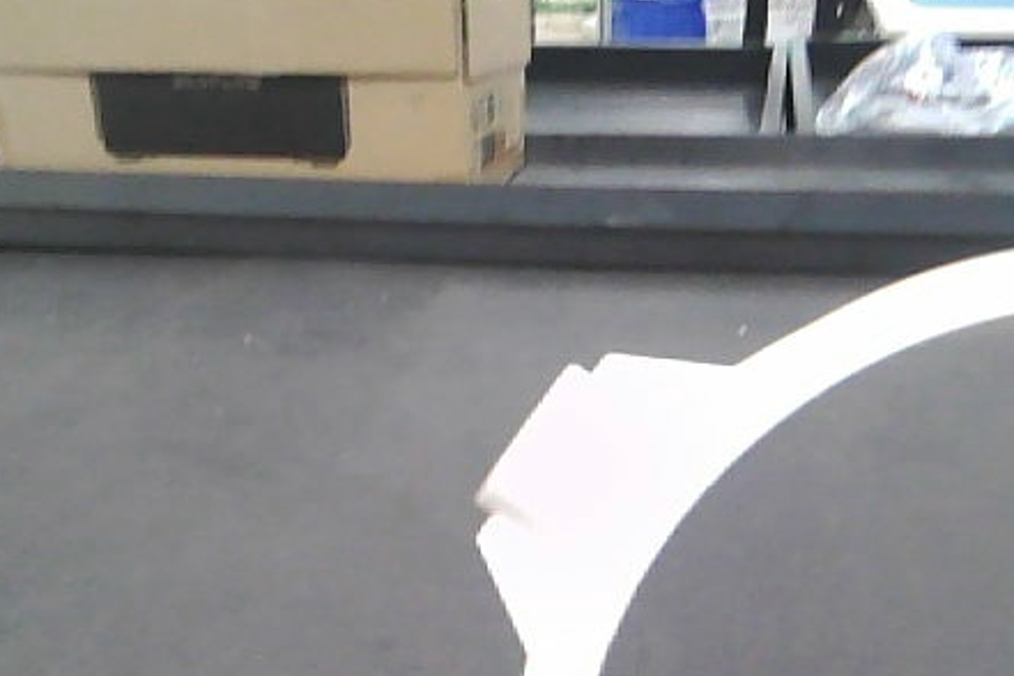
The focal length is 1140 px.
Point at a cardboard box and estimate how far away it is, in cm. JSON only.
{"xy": [371, 129], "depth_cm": 102.0}
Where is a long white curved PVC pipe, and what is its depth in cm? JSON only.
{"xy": [621, 447], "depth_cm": 18.9}
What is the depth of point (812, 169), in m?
1.168
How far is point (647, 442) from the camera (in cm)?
18.7
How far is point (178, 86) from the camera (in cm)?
102.9
